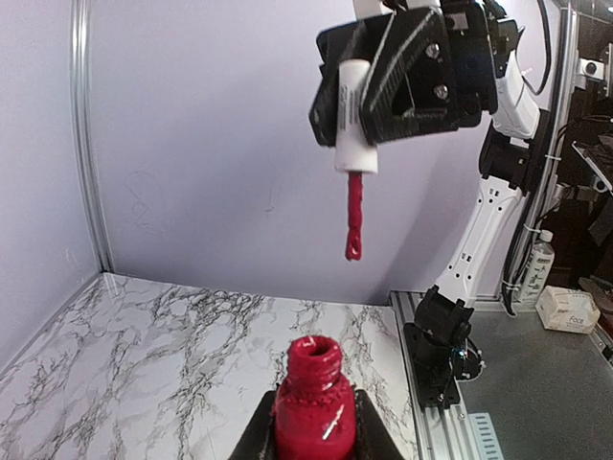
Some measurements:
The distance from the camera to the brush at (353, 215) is 5 in.
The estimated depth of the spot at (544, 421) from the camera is 15 in.
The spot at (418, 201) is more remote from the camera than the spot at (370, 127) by 20 in.
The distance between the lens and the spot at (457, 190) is 24 in.
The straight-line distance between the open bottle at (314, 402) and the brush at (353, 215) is 3 in.
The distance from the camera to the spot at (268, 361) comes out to 20 in.
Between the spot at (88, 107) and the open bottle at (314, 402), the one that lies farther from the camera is the spot at (88, 107).
